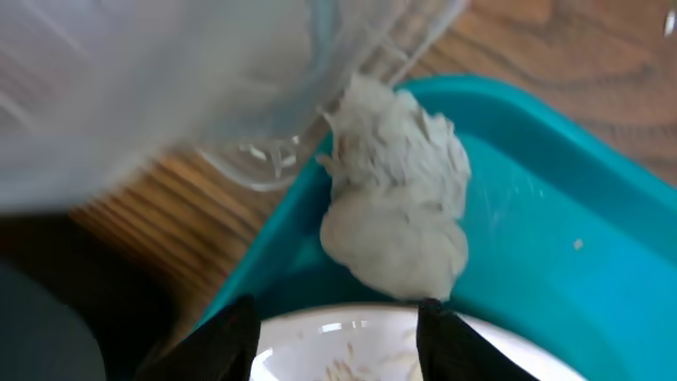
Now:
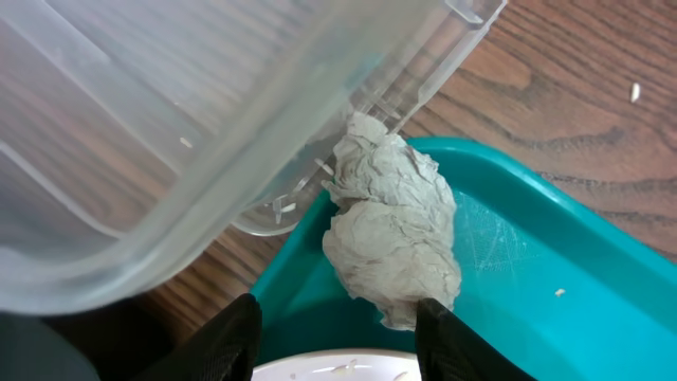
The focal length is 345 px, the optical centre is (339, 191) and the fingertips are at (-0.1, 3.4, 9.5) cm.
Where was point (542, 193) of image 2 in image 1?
[563, 135]
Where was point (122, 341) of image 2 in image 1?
[119, 301]
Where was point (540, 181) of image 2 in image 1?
[561, 121]
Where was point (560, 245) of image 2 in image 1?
[580, 193]
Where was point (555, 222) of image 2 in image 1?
[578, 169]
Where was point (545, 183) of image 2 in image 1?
[567, 123]
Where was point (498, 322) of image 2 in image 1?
[511, 280]
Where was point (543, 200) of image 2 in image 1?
[564, 144]
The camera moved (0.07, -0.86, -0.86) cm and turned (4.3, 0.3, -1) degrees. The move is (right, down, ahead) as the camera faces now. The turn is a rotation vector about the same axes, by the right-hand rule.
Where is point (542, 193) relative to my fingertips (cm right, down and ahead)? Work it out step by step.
Same point in image 1: (563, 135)
Lens distortion: small
With the camera's turn undone = (563, 135) rotated by (-4.3, -0.3, 1) degrees = (559, 165)
Shift in y = 165 - 193 = -28 px
Pixels from centre = 165 - 191 = -26 px
Depth = (focal length * move down - pixels from centre * move ahead) / shift = (345 * (-0.86) - (-26) * (-0.86)) / (-28) = (-296.7 - 22.36) / (-28) = -319.06 / (-28) = 11.4 cm
Right of the camera = (x - centre x) * depth / focal length = (542 - 339) * 11.4 / 345 = 6.7 cm
Down from the camera = (y - centre y) * depth / focal length = (193 - 191) * 11.4 / 345 = 0.1 cm
Offset = (right, down, depth) - fingertips = (6.7, 0.1, 11.4) - (-0.1, 3.4, 9.5) = (6.8, -3.3, 1.9) cm
Would the fingertips close on that exact spot? no
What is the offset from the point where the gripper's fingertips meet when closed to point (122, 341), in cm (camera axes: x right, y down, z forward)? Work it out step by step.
Same point in image 1: (119, 301)
Lens distortion: small
With the camera's turn undone = (119, 301) rotated by (-4.3, -0.3, 1) degrees = (108, 327)
Shift in x = 108 - 122 = -14 px
Pixels from centre = 108 - 339 = -231 px
Depth = (focal length * move right - pixels from centre * move ahead) / shift = (345 * 0.07 - (-231) * (-0.86)) / (-14) = (24.15 - 198.66) / (-14) = -174.51 / (-14) = 12.5 cm
Right of the camera: about -8.0 cm
Down from the camera: about 5.5 cm
Offset = (right, down, depth) - fingertips = (-8.0, 5.5, 12.5) - (-0.1, 3.4, 9.5) = (-7.9, 2.1, 3.0) cm
Would the fingertips close on that exact spot? no
